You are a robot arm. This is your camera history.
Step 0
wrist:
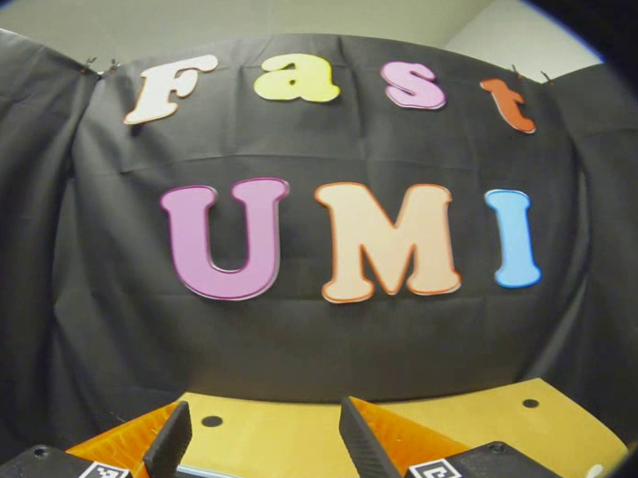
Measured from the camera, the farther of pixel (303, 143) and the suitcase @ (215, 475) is pixel (303, 143).
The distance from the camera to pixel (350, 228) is 0.648 m.
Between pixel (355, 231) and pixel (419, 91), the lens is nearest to pixel (355, 231).
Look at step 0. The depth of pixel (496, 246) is 0.668 m.
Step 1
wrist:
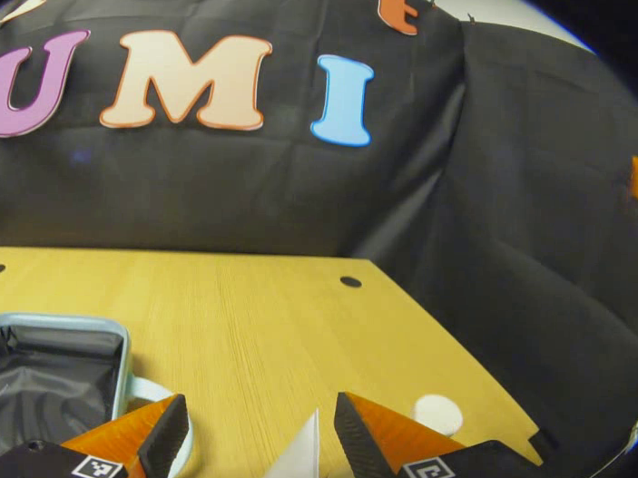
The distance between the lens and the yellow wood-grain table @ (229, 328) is 0.412 m.
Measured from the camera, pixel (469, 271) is 0.798 m away.
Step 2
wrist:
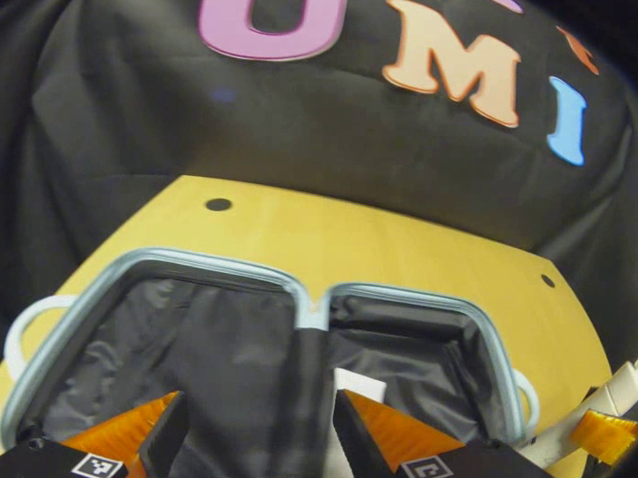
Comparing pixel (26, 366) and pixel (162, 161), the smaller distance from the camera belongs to pixel (26, 366).
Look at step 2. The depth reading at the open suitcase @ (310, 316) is 0.264 m.
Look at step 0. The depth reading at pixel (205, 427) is 0.489 m.
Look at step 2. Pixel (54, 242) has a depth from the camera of 0.553 m.
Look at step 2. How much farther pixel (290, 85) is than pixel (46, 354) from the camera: 0.351 m.
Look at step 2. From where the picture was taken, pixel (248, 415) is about 0.182 m away.
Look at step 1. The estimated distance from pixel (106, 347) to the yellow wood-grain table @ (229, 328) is 0.200 m.
